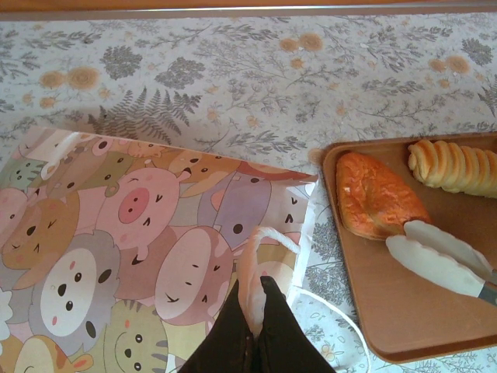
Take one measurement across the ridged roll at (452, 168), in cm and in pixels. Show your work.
Physical size ~ 6.5 cm
Endpoints: (449, 191), (456, 144)
Size in pixels = sqrt((456 - 449)**2 + (191 - 144)**2) = 48 px
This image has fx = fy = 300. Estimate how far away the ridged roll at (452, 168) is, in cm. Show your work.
Distance = focal length * physical size / size in pixels = 300 * 6.5 / 48 = 40.6 cm
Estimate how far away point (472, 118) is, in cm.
47.8
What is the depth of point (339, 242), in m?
0.378
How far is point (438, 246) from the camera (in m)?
0.318
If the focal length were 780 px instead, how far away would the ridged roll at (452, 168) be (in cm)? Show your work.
Distance = focal length * physical size / size in pixels = 780 * 6.5 / 48 = 105.6 cm
